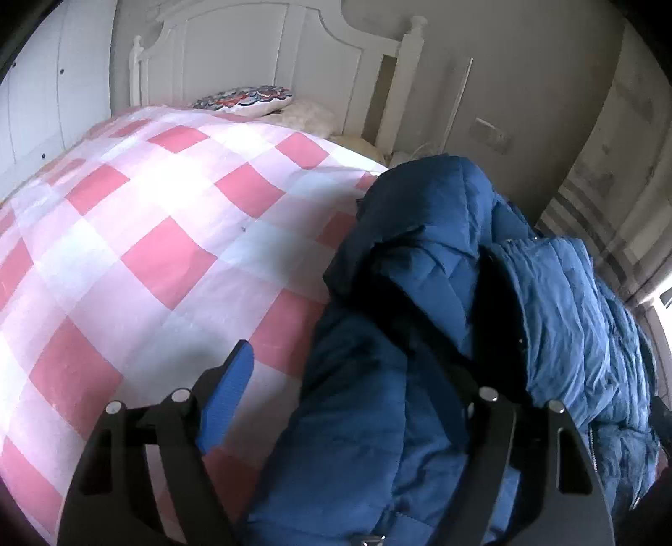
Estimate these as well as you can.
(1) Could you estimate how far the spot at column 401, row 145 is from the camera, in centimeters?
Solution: ~89.4 cm.
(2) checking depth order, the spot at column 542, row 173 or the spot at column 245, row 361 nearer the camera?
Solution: The spot at column 245, row 361.
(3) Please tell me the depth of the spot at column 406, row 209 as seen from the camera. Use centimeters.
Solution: ~13.1 cm.
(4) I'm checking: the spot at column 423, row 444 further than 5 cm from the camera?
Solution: Yes.
